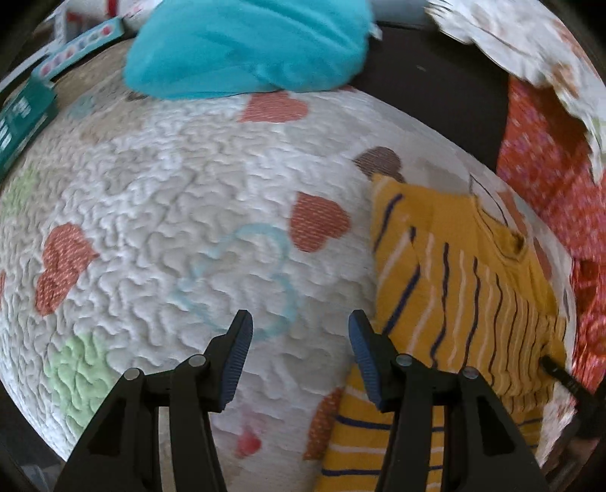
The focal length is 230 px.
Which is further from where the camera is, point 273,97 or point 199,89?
point 273,97

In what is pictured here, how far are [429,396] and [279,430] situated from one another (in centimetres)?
11.4

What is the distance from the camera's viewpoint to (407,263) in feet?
0.530

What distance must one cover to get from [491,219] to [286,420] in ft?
1.118

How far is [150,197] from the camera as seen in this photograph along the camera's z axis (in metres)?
0.177

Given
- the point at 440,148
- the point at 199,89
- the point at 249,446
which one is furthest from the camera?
the point at 440,148

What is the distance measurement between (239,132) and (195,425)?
0.266 m

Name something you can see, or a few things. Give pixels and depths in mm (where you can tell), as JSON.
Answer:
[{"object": "teal garment", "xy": [246, 45]}, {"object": "red patterned cloth", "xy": [542, 151]}, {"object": "quilted heart-print cover", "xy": [159, 212], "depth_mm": 174}, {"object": "teal box", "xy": [27, 114]}, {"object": "yellow striped shirt", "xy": [455, 273], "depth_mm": 175}]

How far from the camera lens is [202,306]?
0.152 meters

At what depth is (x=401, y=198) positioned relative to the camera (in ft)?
0.646

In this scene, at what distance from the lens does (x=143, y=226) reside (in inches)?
6.50

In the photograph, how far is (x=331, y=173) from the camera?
232mm

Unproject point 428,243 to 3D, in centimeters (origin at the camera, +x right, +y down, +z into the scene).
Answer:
(11.9, -1.0, 19.3)

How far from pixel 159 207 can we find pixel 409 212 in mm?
231

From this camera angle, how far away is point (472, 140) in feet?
1.065

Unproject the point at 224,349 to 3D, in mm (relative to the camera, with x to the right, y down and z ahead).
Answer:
(-29, 37, 81)

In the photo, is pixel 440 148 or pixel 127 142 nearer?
pixel 127 142

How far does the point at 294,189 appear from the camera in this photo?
21.5 centimetres
